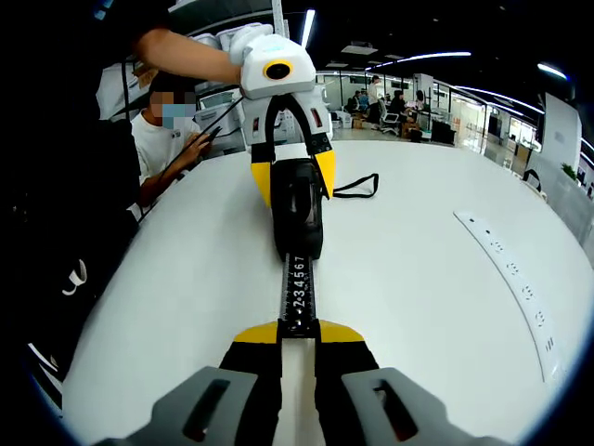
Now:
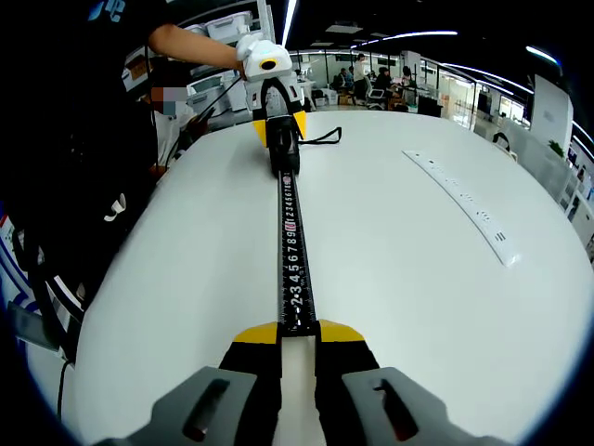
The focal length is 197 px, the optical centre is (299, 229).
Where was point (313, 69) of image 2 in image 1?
[327, 90]
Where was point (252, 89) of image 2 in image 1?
[254, 112]
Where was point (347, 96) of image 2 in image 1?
[361, 119]
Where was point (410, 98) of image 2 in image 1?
[424, 123]
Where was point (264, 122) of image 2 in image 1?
[267, 165]
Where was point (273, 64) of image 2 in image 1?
[286, 70]
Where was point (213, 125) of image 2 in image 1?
[219, 147]
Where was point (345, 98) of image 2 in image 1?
[359, 121]
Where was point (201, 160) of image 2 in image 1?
[190, 202]
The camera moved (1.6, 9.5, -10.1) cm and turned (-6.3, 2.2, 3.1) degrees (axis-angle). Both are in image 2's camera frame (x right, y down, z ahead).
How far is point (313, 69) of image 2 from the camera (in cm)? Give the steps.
Match in image 1: (327, 90)
Lens distortion: too large to triangulate
Depth ≈ 432.3 cm
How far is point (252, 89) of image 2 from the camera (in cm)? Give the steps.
Match in image 1: (254, 112)
Lens distortion: too large to triangulate
Depth ≈ 26.7 cm
